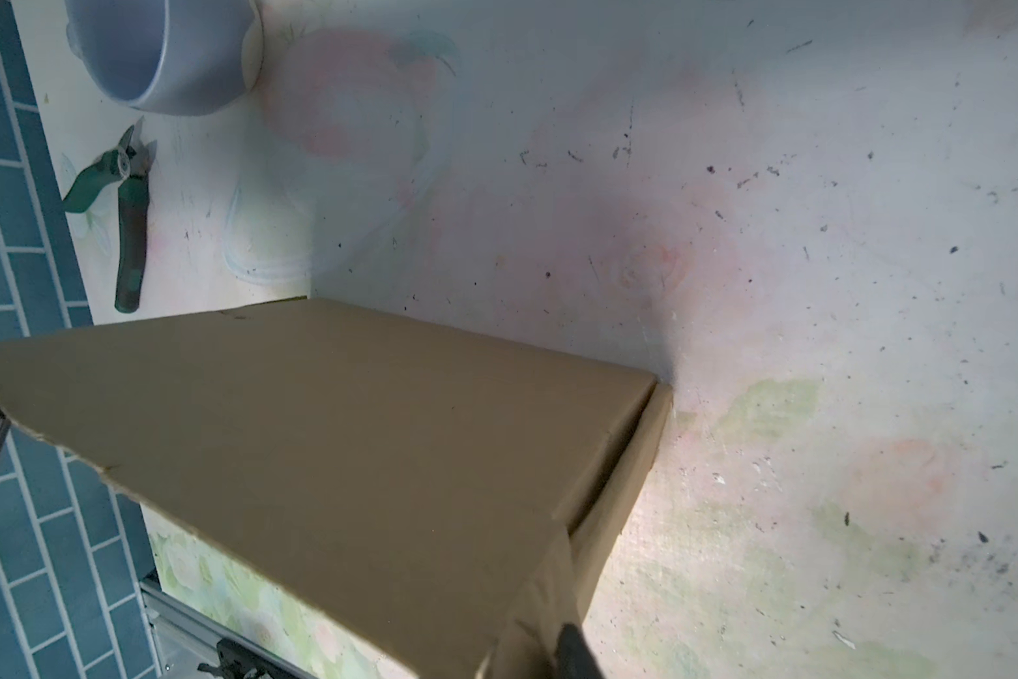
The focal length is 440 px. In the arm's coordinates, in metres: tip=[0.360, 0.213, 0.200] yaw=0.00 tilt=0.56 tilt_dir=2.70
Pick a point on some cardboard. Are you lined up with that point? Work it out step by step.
Cardboard: pixel (252, 452)
Spot straight below the gripper: (563, 557)
Offset right in the image ≈ -0.077 m
Offset up in the image ≈ 0.028 m
Image right, in the arm's axes = (cos(yaw), sin(yaw)) = (cos(0.00), sin(0.00)) = (1.000, 0.000)
Image up, in the arm's axes = (-sin(yaw), cos(yaw)) = (0.000, 1.000)
Move = offset right × image right + offset up × image up = -0.077 × (1.000, 0.000) + 0.028 × (0.000, 1.000) = (-0.077, 0.028) m
Goal = tip + move = (0.360, 0.213) + (-0.077, 0.028) = (0.283, 0.241) m
Distance to move = √((-0.077)² + 0.028²) = 0.082 m
Lined up (within 0.02 m)? 0.082 ≥ 0.02, so no
